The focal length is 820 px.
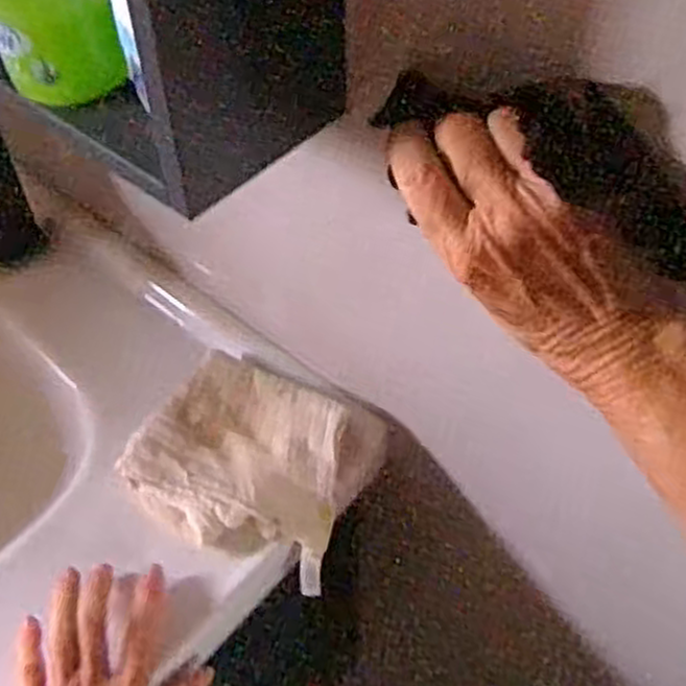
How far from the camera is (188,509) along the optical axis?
58.3 cm

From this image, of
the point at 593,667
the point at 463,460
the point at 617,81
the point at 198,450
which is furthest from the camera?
the point at 463,460

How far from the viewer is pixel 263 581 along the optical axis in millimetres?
585

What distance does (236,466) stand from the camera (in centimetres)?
59.6

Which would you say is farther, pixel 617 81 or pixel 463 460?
pixel 463 460

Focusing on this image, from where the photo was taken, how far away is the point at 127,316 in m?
0.798

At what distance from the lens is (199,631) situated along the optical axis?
0.553 m

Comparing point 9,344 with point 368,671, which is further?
point 9,344

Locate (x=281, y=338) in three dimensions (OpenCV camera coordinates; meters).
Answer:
(-0.057, -0.008, 0.735)

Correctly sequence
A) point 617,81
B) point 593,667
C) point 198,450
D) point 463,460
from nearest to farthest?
point 617,81 → point 593,667 → point 198,450 → point 463,460

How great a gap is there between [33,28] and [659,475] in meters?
0.350

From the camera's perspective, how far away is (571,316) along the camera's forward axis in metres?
0.338

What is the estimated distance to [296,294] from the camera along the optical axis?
72.4 cm

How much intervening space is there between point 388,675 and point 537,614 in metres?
0.102

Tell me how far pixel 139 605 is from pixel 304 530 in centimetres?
11.8

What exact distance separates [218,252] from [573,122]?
475 millimetres

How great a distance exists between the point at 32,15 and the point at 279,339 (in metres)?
0.396

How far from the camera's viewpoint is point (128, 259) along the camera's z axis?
30.75 inches

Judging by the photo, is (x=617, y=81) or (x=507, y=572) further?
(x=507, y=572)

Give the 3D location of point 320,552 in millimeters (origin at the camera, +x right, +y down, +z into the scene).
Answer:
(-19, 136, 585)

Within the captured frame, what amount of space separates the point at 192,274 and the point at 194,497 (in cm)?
25.4

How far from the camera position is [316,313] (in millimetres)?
720

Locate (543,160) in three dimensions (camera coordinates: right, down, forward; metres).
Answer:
(0.079, -0.075, 0.330)
